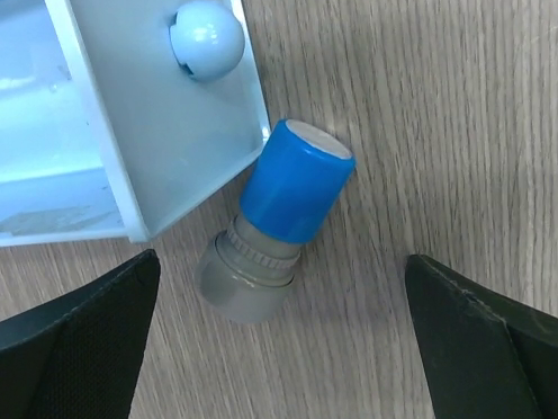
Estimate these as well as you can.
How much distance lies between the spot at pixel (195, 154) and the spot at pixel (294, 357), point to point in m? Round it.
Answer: Around 0.11 m.
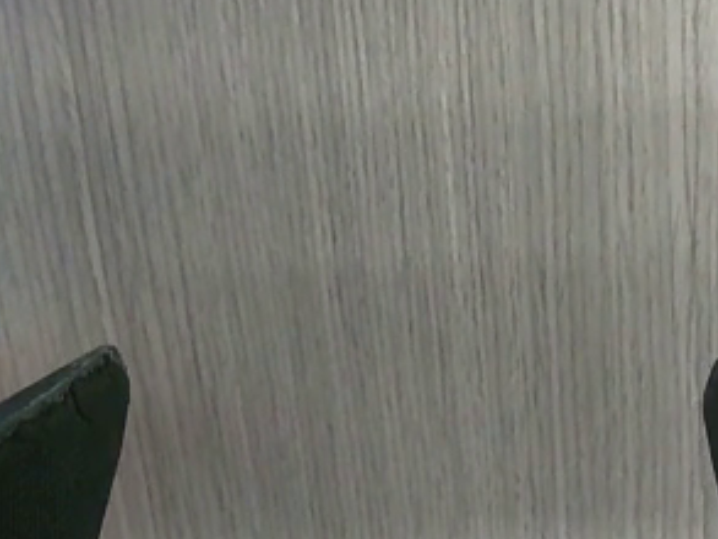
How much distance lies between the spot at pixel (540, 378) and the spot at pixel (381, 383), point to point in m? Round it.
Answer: Around 0.04 m.
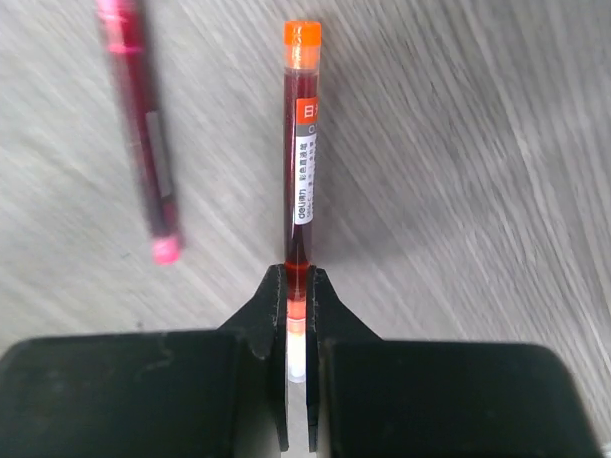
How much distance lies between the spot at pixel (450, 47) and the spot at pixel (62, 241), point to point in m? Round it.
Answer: Around 0.16 m.
